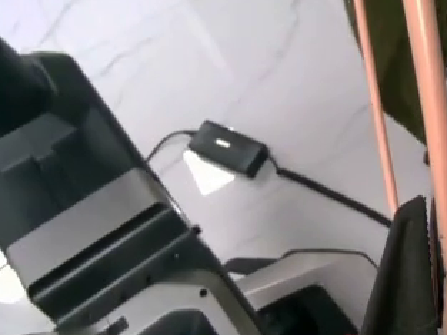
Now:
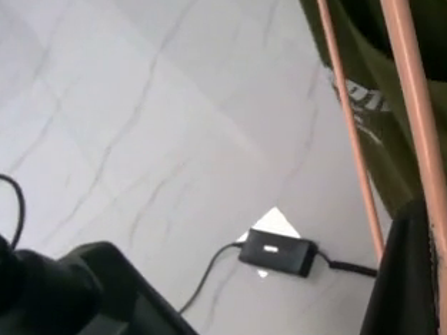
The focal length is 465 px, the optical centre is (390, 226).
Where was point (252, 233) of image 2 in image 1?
[206, 124]
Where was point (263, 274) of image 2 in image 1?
[210, 166]
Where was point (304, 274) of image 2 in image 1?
[251, 175]
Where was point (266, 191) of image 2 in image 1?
[225, 91]
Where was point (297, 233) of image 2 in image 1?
[252, 135]
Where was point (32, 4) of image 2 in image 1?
out of view
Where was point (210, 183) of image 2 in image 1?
[173, 66]
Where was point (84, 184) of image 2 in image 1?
[35, 36]
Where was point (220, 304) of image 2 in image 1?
hidden
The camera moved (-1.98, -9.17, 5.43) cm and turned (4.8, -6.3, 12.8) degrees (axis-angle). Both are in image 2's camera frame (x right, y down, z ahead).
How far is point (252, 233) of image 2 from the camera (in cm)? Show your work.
In image 1: (206, 124)
Lens distortion: small
Without the rotation = (206, 124) rotated by (-4.8, 6.3, -12.8) degrees = (252, 202)
Parallax in y = 202 - 233 = -31 px
Pixels from centre = 202 - 226 = -24 px
Depth = (focal length · move down - pixels from centre · move ahead) / parallax = (465 · (-9.17) - (-24) · 5.43) / (-31) = (-4264.05 - (-130.32)) / (-31) = -4133.73 / (-31) = 133.3 cm
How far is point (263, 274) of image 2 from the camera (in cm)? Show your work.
In image 1: (210, 166)
Lens distortion: small
Without the rotation = (210, 166) rotated by (-4.8, 6.3, -12.8) degrees = (263, 241)
Parallax in y = 241 - 274 = -33 px
Pixels from centre = 241 - 226 = 15 px
Depth = (focal length · move down - pixels from centre · move ahead) / parallax = (465 · (-9.17) - 15 · 5.43) / (-33) = (-4264.05 - 81.45) / (-33) = -4345.5 / (-33) = 131.7 cm
